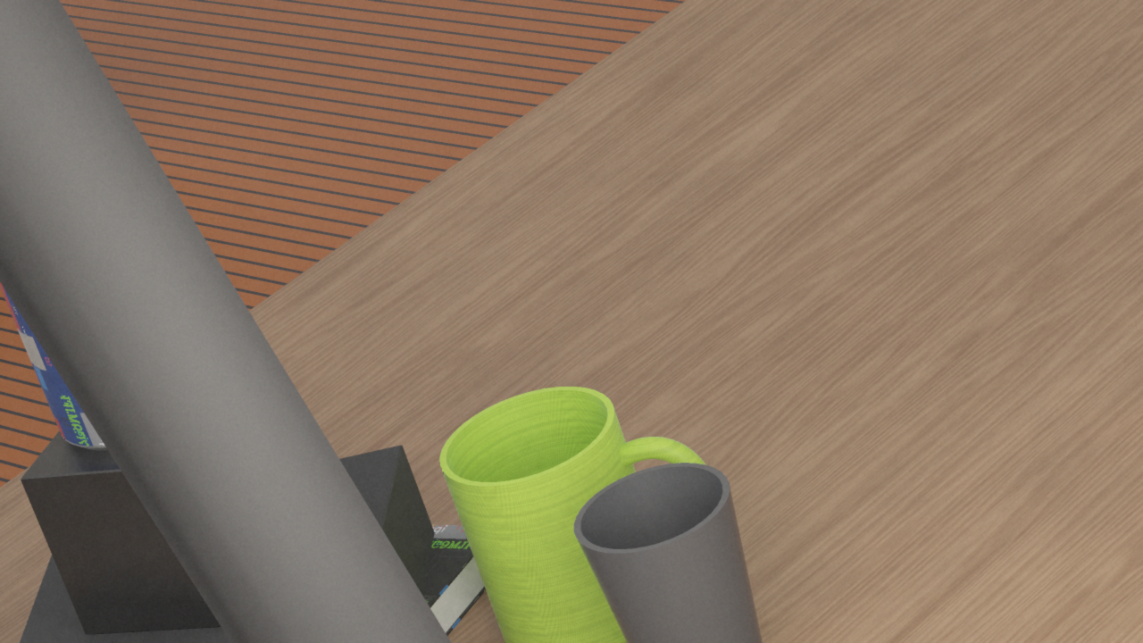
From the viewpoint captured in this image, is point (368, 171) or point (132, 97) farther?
point (132, 97)

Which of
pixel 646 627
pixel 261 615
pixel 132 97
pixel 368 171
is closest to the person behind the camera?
pixel 261 615

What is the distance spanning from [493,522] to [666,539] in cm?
9.1

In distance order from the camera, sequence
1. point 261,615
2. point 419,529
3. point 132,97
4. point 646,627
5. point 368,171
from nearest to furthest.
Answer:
point 261,615
point 646,627
point 419,529
point 368,171
point 132,97

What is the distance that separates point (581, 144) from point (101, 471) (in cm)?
59.9

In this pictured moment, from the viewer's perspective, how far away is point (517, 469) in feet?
6.17

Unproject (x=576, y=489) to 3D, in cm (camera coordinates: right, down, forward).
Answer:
(0.2, 7.4, 180.5)

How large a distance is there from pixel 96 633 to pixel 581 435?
0.773ft

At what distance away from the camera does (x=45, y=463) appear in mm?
1813

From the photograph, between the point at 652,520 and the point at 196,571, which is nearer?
the point at 196,571

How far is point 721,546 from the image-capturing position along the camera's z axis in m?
1.71

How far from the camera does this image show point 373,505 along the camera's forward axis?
1872 mm

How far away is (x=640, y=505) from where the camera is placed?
175.7 centimetres

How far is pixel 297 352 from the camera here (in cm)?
220.1

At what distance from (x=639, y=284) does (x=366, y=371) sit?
0.492 ft

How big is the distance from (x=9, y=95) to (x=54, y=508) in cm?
46.5

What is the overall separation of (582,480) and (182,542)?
0.37 metres

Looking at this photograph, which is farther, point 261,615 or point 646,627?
point 646,627

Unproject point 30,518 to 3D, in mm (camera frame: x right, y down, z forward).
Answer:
(-279, 101, 2124)

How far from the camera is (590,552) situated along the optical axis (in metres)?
1.71

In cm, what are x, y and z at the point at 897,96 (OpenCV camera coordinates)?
(17.9, -12.3, 225.6)

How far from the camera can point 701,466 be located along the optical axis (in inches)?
68.59

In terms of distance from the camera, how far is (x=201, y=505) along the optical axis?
1450 mm
